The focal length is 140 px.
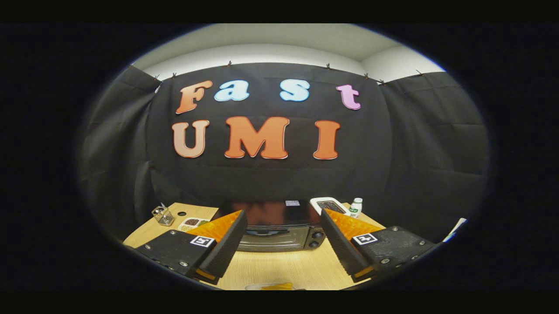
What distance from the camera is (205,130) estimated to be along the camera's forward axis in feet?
2.531

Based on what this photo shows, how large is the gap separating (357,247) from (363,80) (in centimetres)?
124.2

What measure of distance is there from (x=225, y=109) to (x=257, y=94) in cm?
22.0

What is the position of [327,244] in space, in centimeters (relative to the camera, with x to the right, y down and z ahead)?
(18.9, 40.0, 49.4)

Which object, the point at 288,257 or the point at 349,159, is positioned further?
the point at 349,159

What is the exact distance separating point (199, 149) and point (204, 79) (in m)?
0.571

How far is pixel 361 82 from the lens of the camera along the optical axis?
31.84 inches

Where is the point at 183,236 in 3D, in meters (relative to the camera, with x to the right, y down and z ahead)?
(-0.072, 0.061, 0.071)

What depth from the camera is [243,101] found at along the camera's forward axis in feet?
2.493

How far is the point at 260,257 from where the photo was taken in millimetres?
404

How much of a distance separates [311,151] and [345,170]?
0.275 m

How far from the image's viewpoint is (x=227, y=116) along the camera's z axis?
766 mm

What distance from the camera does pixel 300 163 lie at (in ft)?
2.733

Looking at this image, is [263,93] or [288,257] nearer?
[288,257]

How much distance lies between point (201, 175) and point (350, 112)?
3.545 feet

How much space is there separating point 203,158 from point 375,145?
1.155 metres

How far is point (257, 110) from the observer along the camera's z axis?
2.534 ft

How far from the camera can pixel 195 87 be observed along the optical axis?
2.331 feet

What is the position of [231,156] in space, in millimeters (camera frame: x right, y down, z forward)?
(-304, -41, 804)

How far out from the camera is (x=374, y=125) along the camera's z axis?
844 mm
